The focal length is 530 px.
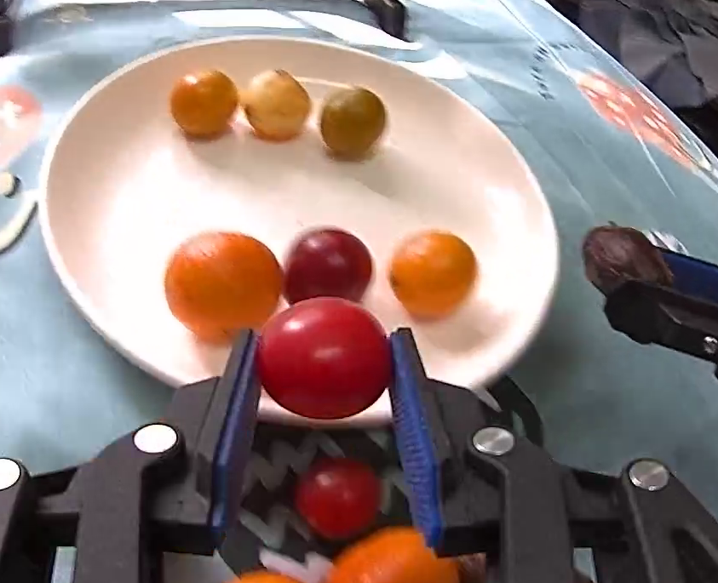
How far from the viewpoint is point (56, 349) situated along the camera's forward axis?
0.185m

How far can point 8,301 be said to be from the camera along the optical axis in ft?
0.617

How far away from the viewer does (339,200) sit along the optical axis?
276mm

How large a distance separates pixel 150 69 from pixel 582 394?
29.5cm

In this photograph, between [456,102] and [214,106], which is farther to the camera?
[456,102]

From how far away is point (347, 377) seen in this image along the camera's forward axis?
0.363ft

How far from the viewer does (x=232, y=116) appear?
10.77 inches

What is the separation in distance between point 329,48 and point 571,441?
0.909 feet

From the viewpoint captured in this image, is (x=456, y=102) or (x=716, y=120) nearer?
(x=456, y=102)

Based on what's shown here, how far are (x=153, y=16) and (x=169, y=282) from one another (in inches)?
10.82

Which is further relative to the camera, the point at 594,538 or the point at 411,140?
the point at 411,140

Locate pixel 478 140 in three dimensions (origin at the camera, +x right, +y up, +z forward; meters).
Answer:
(0.074, 0.091, 0.307)

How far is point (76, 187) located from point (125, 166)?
37 millimetres

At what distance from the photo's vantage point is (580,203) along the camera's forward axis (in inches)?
13.07

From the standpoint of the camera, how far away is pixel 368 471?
7.03 inches

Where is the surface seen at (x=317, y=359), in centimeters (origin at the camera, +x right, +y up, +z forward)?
(-0.9, -1.4, 10.9)

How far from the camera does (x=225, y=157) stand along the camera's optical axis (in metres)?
0.273

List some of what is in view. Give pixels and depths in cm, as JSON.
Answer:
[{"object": "dark red fruit", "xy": [329, 265], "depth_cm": 20.5}, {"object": "green small fruit", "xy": [353, 122], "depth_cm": 27.6}, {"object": "red cherry tomato", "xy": [324, 358], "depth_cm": 10.9}, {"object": "white plate", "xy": [118, 197], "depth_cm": 23.5}]
